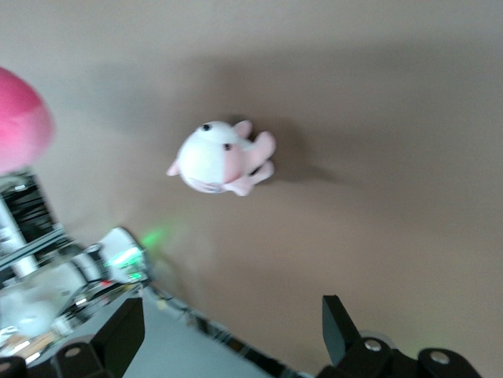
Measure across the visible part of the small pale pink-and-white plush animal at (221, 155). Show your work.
Physical size ≈ 10.7 cm
Edge pixels: (219, 192), (224, 122)
Size in the image = √((224 - 219)² + (192 - 122)²) = 70 px
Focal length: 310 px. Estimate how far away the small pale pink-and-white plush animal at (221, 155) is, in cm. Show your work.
Distance from the camera = focal length · physical size / size in the image = 310 · 10.7 / 70 = 47.4 cm
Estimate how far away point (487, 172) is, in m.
0.39
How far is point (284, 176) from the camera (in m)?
0.57
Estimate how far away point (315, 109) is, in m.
0.48
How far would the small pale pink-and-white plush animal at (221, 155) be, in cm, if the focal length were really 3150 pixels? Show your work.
Distance from the camera = focal length · physical size / size in the image = 3150 · 10.7 / 70 = 481.5 cm
